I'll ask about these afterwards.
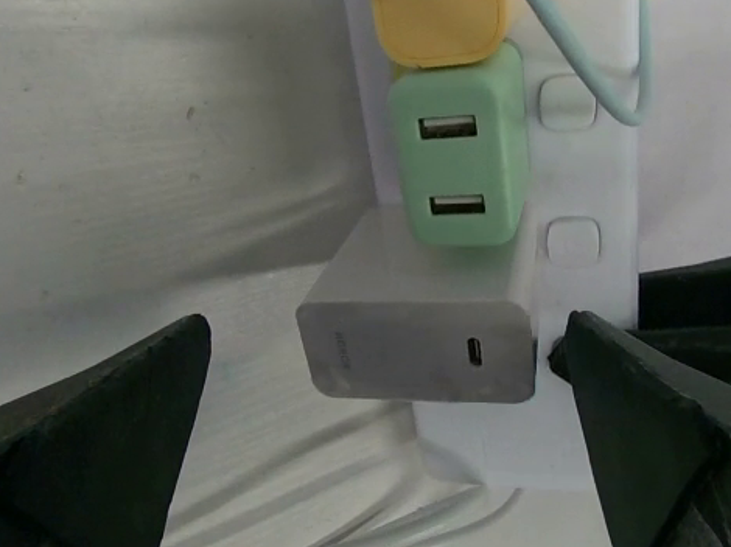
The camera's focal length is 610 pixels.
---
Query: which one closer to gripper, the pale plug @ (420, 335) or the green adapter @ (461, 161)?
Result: the pale plug
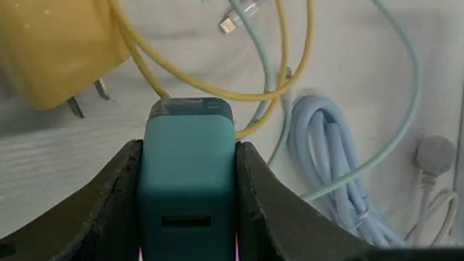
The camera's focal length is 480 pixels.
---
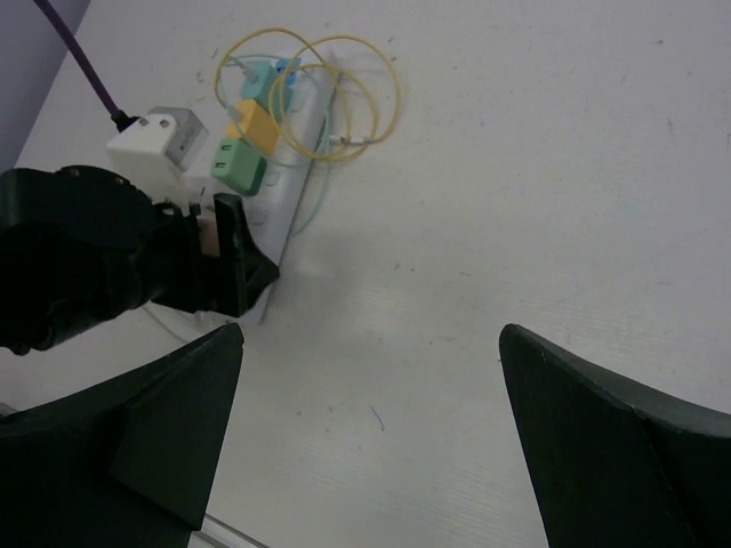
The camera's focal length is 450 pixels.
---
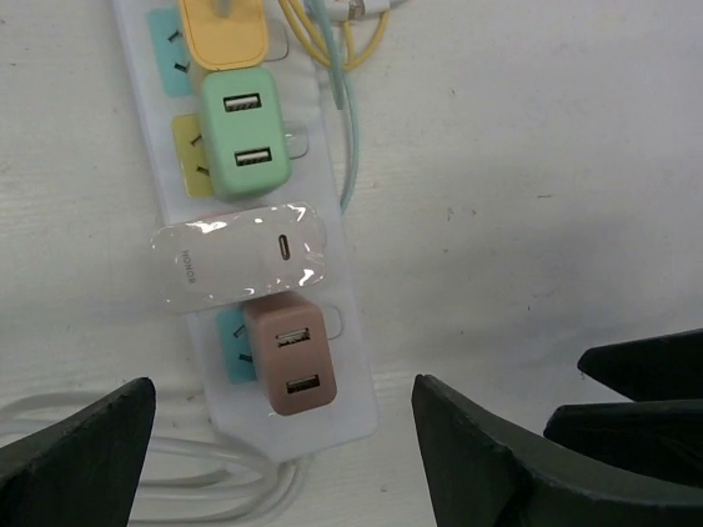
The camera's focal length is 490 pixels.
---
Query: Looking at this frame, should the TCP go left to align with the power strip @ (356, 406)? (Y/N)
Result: N
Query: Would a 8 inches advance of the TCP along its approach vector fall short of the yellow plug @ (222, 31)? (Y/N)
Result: N
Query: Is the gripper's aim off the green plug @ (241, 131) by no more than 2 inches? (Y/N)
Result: Y
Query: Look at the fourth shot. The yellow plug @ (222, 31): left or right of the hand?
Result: left
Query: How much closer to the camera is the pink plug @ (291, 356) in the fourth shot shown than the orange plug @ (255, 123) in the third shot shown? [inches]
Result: 9 inches
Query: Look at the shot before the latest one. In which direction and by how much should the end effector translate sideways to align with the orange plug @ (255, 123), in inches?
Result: 4 inches to the left
